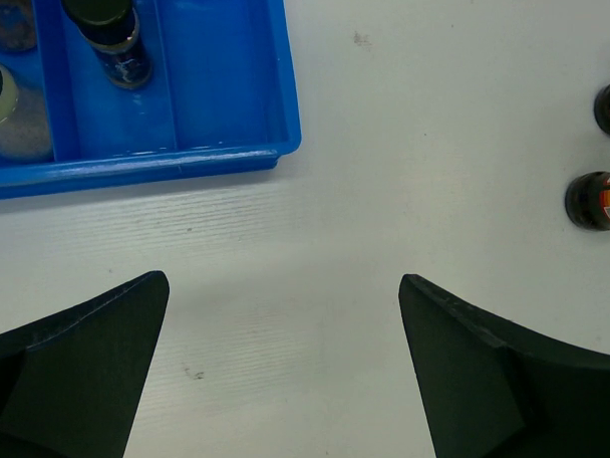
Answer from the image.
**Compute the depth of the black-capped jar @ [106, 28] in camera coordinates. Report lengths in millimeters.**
About 241mm.

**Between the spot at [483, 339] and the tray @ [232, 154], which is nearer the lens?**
The spot at [483, 339].

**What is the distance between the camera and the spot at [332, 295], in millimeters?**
About 372mm.

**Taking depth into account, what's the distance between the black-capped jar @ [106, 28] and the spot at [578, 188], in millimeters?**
About 463mm.

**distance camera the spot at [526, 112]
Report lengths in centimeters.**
About 43.3cm.

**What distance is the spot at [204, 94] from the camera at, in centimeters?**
About 35.2cm.

